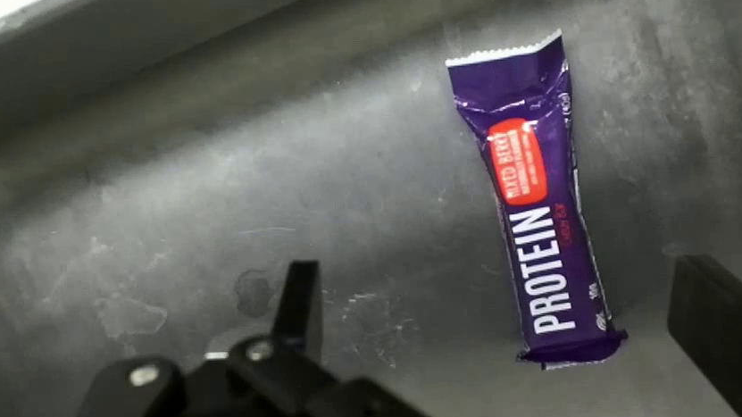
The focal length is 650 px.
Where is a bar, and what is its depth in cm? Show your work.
Position in the image: (540, 243)
Endpoints: (503, 51), (575, 363)
Apparent size = √((575 − 503)² + (363 − 51)²) = 320 px
Actual size ≈ 14.0 cm
Depth = focal length × actual size ÷ apparent size = 650 × 14.0 ÷ 320 = 28.4 cm
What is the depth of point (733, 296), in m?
0.131
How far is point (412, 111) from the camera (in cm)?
29.0
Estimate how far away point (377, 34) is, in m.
0.284
